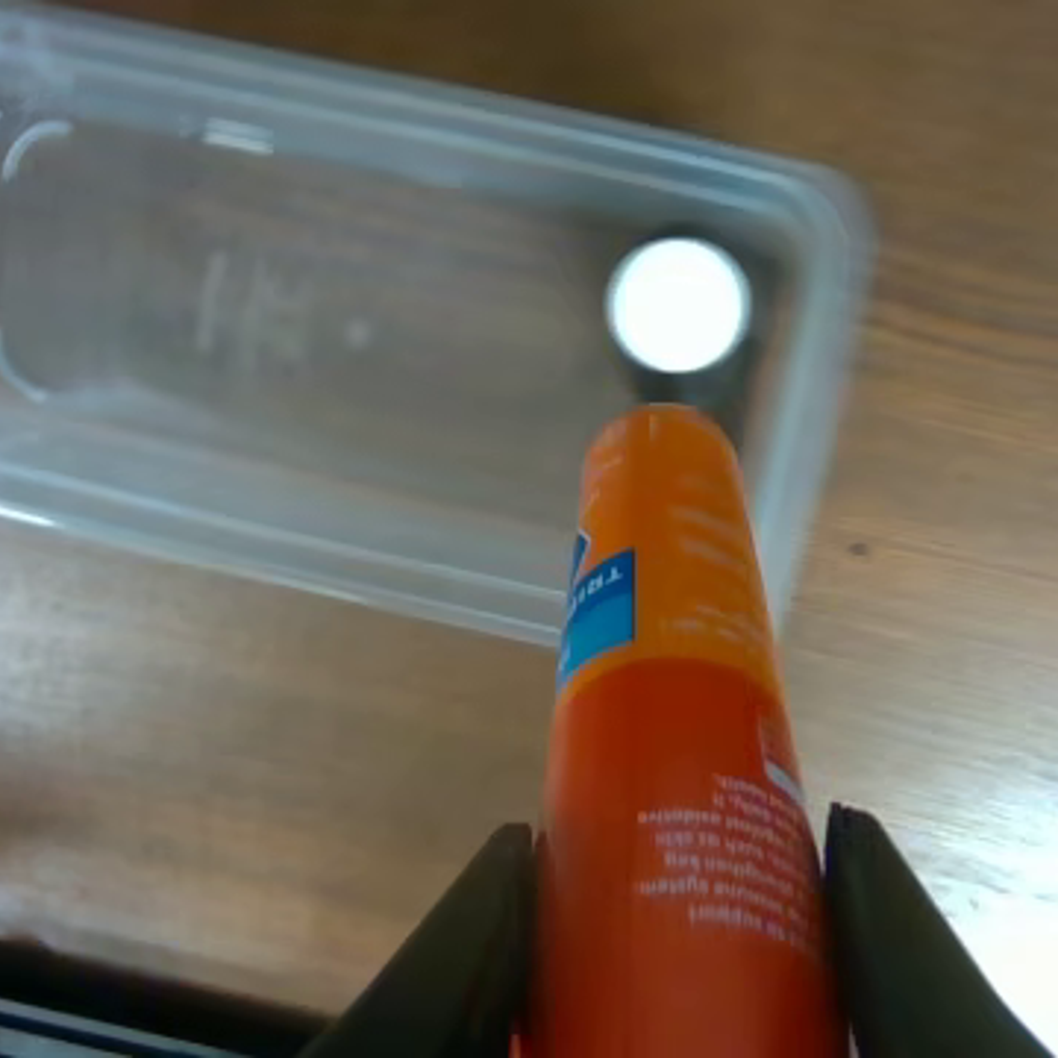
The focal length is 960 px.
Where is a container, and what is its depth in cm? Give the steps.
Location: (157, 283)
Opposite edges: (200, 561), (305, 61)
Apparent size = √((305 − 200)² + (561 − 61)²) = 511 px
Real size ≈ 18.9 cm
Depth = focal length × real size / apparent size = 960 × 18.9 / 511 = 35.5 cm
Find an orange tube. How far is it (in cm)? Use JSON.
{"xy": [686, 974], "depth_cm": 7.1}
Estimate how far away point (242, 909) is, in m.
0.39
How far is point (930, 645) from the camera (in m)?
0.35
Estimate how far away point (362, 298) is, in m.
0.35
